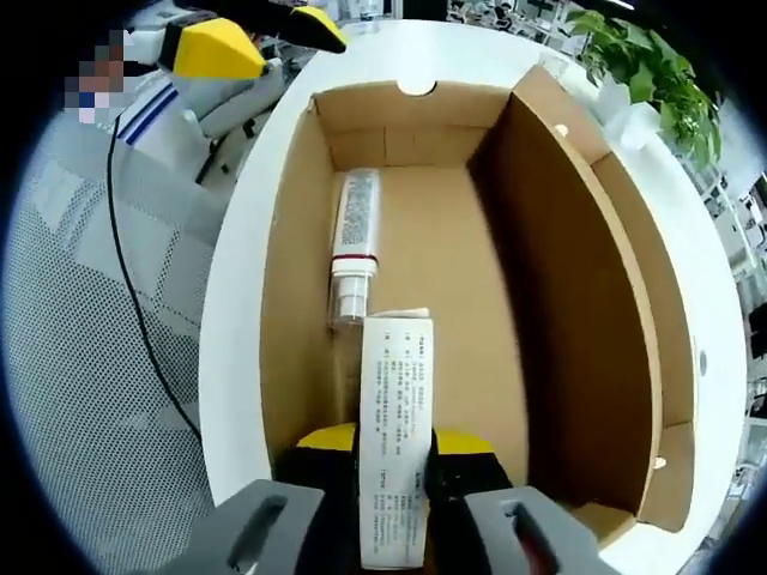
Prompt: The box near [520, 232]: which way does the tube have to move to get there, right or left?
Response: right

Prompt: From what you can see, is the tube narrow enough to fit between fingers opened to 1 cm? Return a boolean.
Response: False

